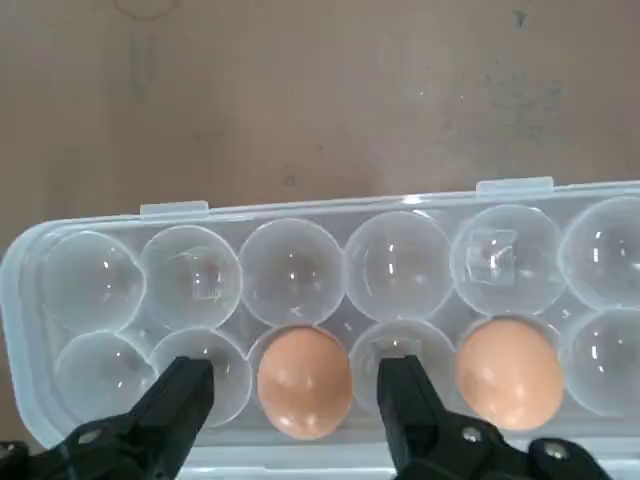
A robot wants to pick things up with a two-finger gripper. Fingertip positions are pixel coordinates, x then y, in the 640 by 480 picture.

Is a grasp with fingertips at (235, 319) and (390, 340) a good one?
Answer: No

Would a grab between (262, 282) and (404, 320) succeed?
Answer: No

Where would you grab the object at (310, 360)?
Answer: [[239, 351], [376, 400]]

